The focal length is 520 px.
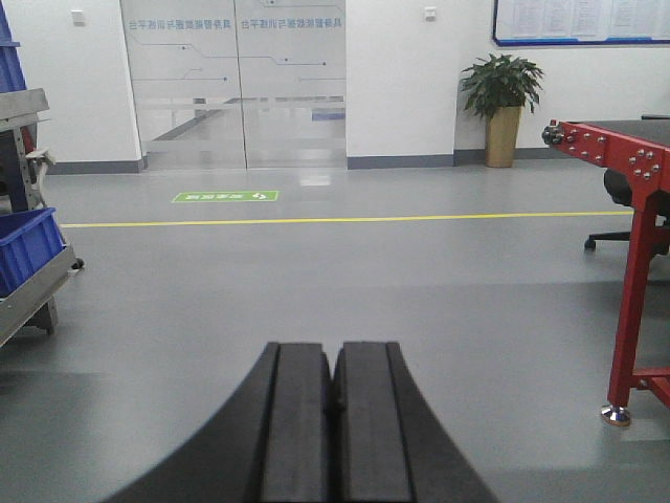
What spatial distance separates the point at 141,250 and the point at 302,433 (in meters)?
2.812

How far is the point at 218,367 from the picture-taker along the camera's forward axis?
1.721 metres

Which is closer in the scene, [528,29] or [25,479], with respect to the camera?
[25,479]

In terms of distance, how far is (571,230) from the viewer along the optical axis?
114.64 inches

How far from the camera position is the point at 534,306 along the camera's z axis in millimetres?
2084

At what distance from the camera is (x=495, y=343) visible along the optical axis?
1.835 meters

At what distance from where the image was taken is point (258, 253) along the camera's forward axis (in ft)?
8.767

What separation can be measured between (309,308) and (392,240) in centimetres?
87.1

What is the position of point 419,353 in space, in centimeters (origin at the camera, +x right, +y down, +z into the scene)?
(32.9, 43.2, 177.8)

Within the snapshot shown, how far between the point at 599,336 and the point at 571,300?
0.928ft

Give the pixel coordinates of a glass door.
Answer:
(246, 84)

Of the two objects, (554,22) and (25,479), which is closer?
(25,479)

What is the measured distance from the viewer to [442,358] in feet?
5.736

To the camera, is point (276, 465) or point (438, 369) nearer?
point (276, 465)

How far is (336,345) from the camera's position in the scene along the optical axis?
186.2 centimetres

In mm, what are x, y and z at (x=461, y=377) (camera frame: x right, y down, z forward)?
(438, 477, 1652)

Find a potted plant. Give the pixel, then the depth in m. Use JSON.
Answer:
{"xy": [501, 105], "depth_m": 4.220}

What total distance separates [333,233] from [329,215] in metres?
0.344

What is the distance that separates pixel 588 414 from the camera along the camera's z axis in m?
1.487
